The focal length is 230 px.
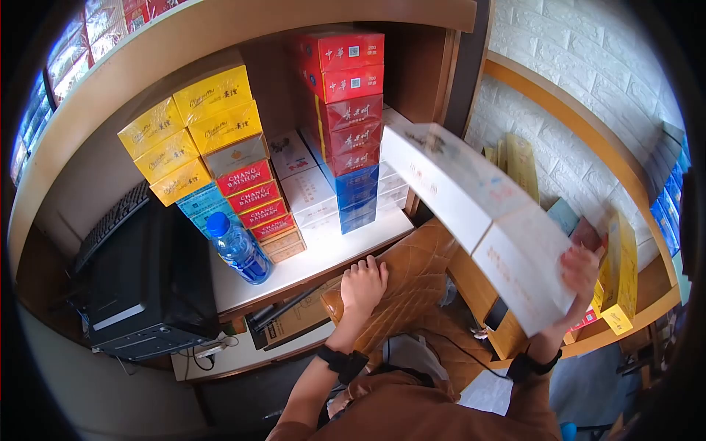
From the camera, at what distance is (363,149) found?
0.362 metres

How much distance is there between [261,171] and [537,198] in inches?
21.34

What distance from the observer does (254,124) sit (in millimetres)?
242

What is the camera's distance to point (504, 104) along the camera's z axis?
1.740 ft

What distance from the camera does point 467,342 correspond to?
771mm

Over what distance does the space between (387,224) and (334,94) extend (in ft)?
1.227

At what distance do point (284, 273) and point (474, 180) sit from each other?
0.428 meters

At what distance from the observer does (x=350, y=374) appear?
1.117 ft

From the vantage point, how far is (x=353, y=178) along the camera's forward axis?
1.334 feet

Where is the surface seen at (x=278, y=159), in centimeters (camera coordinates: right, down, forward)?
(-17.4, -15.1, 49.2)

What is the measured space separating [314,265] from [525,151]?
0.628m

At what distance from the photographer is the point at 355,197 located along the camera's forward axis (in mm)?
451

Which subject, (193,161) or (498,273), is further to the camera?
(193,161)

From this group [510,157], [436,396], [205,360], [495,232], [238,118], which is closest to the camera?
[495,232]

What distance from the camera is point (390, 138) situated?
264 millimetres

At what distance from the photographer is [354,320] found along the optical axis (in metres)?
0.357

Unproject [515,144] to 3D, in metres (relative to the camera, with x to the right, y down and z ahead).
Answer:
(0.451, -0.221, 0.478)

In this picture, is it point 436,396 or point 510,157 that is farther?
point 510,157

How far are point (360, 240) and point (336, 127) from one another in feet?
1.053

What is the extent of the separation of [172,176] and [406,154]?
303 mm

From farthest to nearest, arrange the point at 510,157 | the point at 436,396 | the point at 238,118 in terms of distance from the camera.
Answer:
the point at 510,157, the point at 436,396, the point at 238,118

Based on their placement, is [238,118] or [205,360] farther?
[205,360]

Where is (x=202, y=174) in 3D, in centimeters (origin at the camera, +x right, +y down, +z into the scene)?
(-20.5, -6.7, 25.3)
